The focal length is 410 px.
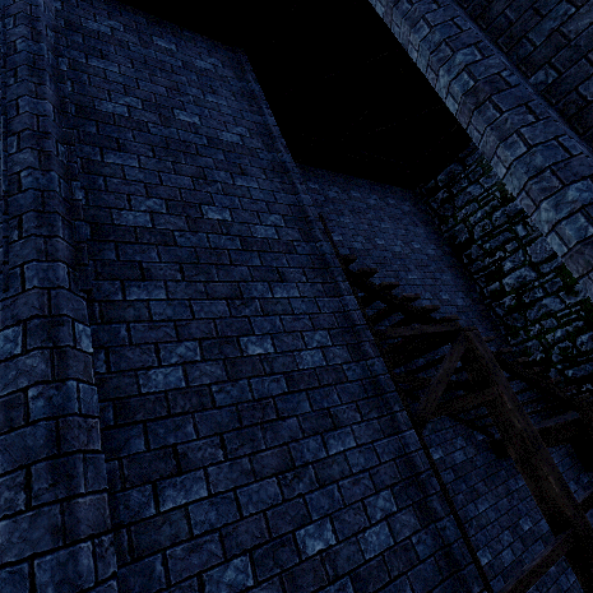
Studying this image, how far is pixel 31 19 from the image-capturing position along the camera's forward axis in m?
3.21

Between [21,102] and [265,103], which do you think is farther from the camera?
[265,103]

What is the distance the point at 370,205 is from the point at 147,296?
8419 mm

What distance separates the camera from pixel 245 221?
14.5 feet

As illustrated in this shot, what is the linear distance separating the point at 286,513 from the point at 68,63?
4.81 m

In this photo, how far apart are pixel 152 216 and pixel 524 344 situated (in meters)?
10.2

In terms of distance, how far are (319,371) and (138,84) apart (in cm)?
387

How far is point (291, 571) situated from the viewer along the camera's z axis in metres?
2.96

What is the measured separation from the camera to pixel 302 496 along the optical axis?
328 centimetres

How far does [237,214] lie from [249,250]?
475 millimetres

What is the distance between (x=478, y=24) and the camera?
416 centimetres

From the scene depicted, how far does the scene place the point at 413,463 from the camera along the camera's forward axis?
13.5ft

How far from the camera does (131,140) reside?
399 centimetres

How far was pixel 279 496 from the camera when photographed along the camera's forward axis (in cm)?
316

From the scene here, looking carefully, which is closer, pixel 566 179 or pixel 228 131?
pixel 566 179

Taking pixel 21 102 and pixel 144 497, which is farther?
pixel 21 102

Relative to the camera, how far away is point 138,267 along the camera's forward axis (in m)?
3.33

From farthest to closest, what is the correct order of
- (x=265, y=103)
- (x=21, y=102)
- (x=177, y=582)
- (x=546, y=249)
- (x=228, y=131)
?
(x=546, y=249)
(x=265, y=103)
(x=228, y=131)
(x=21, y=102)
(x=177, y=582)

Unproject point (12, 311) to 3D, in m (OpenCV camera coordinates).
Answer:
(-1.62, 0.09, 2.18)

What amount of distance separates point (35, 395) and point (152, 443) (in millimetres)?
969

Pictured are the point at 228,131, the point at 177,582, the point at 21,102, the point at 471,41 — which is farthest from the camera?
the point at 228,131

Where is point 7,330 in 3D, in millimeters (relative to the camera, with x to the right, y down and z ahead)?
(-1621, 191, 2143)

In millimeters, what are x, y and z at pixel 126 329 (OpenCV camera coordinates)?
(-1301, 246, 3018)
